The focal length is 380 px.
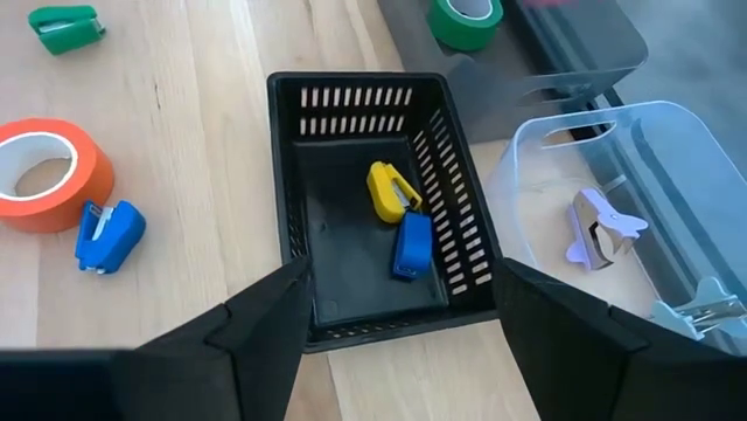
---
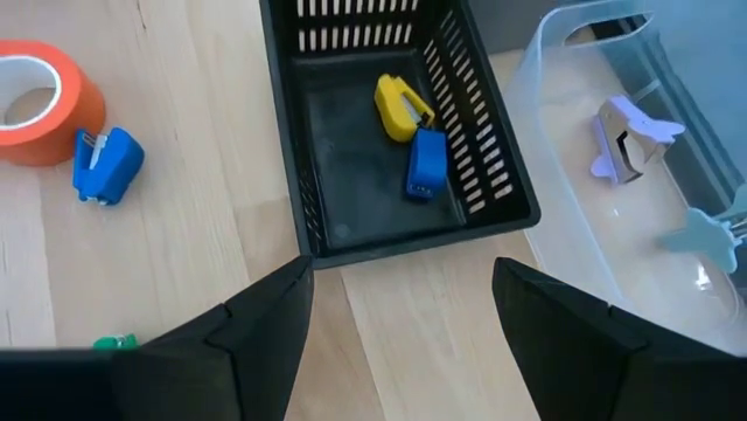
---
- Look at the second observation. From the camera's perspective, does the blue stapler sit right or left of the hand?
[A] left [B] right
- A
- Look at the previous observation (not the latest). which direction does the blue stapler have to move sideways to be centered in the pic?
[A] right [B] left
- A
